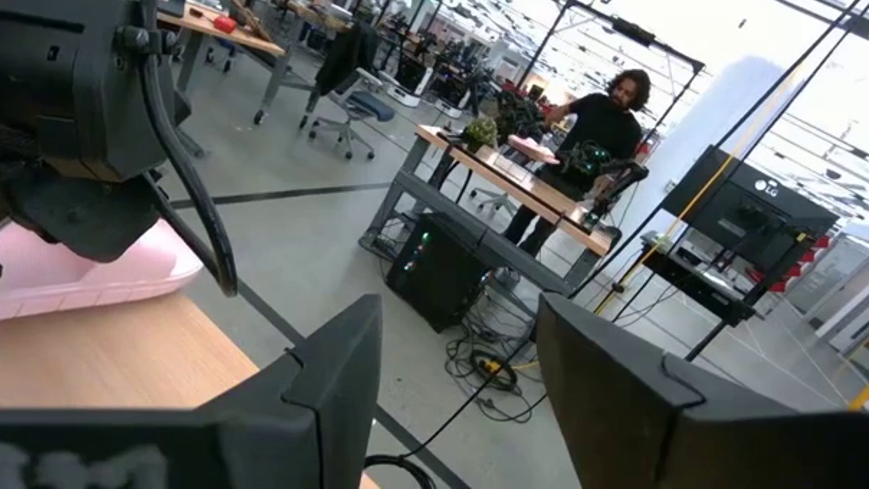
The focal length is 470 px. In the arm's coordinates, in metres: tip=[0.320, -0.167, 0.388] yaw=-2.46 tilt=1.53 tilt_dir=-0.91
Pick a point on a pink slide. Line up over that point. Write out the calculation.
Pink slide: at (53, 281)
Going straight down, the gripper lands: below the image
Error right in the image ≈ -0.193 m
Error up in the image ≈ 0.197 m
Image right, in the arm's axes = (cos(yaw), sin(yaw)) = (cos(-2.46), sin(-2.46)) = (-0.777, -0.630)
Image up, in the arm's axes = (-sin(yaw), cos(yaw)) = (0.630, -0.777)
Move = error right * image right + error up * image up = -0.193 * (-0.777, -0.630) + 0.197 * (0.630, -0.777) = (0.274, -0.031) m
New position = tip + move = (0.320, -0.167) + (0.274, -0.031) = (0.594, -0.198) m
Length of the move = sqrt(0.274^2 + (-0.031)^2) = 0.276 m
Lined up already (within 0.02 m)? 0.276 >= 0.02, so no
